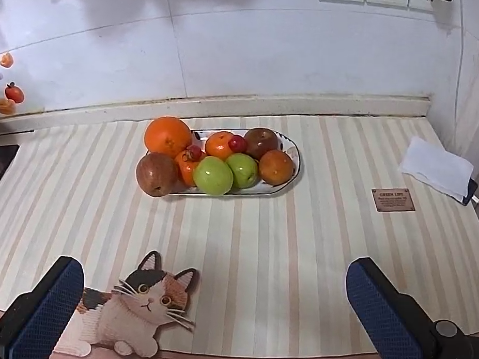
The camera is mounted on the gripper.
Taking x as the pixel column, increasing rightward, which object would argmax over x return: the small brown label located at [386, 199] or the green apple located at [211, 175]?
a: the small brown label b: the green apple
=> a
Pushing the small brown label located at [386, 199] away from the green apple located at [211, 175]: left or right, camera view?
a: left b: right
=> b
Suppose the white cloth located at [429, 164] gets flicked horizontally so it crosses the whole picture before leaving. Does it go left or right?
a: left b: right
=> a
